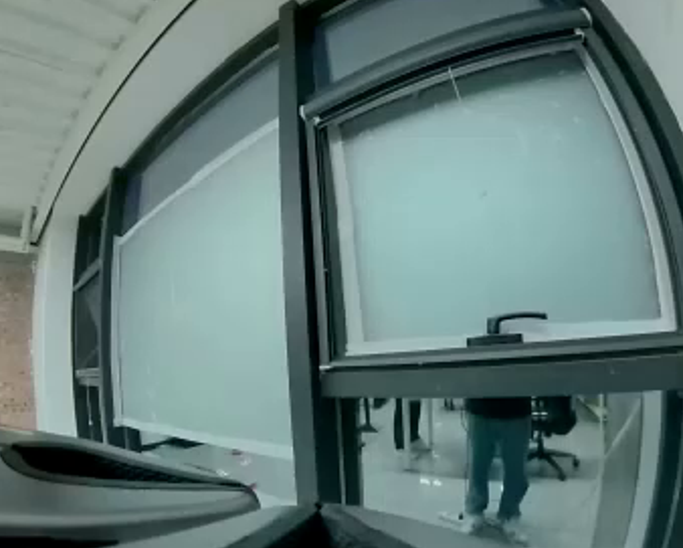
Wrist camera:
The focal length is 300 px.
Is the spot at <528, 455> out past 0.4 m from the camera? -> Yes
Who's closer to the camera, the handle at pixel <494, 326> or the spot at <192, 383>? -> The handle at pixel <494, 326>
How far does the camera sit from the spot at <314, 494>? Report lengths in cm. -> 98.8 cm
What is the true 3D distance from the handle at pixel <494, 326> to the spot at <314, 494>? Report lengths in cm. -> 91.5 cm
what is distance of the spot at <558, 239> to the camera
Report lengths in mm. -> 779 mm
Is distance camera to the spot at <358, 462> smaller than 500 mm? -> No
